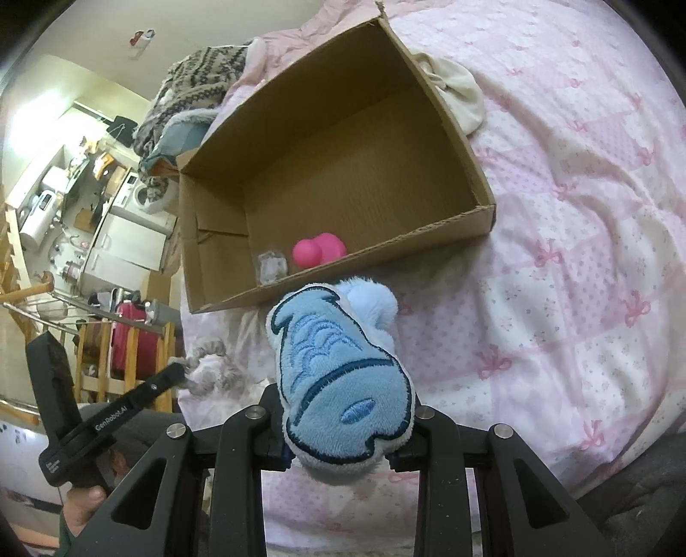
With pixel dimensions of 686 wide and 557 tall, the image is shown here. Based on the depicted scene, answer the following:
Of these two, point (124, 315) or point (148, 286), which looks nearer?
point (124, 315)

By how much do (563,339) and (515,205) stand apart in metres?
0.114

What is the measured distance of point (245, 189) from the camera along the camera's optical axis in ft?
1.118

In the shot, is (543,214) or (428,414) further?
(543,214)

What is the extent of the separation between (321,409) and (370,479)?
14.0 cm

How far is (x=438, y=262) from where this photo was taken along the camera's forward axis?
199mm

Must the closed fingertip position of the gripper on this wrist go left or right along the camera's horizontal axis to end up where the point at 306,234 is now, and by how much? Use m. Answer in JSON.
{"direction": "left", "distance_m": 0.039}

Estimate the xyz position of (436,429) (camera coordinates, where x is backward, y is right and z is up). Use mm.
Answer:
(-71, 30, -41)

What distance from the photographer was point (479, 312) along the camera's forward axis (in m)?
0.166

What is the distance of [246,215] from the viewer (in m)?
0.340

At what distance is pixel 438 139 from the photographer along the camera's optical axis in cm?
20.0

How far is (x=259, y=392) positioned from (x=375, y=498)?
17.3 centimetres

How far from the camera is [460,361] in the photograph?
0.543 feet

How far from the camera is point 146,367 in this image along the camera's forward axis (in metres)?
1.356

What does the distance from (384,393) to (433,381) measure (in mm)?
125

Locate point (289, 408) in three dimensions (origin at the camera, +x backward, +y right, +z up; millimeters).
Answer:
(-67, -14, -30)

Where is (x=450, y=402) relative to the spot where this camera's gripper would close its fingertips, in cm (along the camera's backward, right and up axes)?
(-2.9, 7.3, -3.5)

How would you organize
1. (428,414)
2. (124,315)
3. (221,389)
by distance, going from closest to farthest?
(428,414) → (221,389) → (124,315)

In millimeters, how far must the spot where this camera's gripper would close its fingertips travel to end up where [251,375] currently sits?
198

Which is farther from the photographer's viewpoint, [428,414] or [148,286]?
[148,286]

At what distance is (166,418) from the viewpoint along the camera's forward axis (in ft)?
1.071

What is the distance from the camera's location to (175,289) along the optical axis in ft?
6.242

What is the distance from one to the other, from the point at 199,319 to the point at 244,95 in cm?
69.4

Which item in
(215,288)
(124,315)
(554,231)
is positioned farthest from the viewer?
(124,315)

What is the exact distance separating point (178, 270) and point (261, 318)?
2118mm

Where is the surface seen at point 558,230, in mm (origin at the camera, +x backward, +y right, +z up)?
(-143, 162, 50)

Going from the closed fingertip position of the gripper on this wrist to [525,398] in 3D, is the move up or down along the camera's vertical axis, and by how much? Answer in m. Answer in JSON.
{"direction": "down", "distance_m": 0.025}
